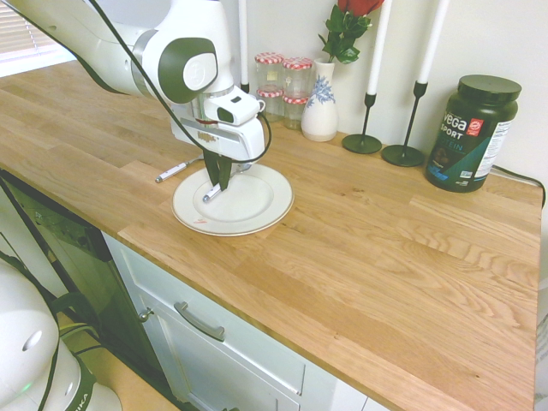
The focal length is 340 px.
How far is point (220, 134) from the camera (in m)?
0.604
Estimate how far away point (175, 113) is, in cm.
63.3
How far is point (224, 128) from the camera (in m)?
0.591
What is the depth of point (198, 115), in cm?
56.7
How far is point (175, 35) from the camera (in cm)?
43.6
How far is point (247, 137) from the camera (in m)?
0.563
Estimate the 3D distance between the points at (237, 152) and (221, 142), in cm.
3.7
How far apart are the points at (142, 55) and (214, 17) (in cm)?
12.1
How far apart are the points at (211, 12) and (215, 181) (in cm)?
31.6
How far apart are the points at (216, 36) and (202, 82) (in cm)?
8.0
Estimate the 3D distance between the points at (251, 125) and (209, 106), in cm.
7.4
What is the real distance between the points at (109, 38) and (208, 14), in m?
0.137
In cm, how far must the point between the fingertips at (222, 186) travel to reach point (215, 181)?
2.2
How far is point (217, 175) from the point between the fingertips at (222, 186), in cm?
2.7
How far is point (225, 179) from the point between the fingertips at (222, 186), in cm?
3.0
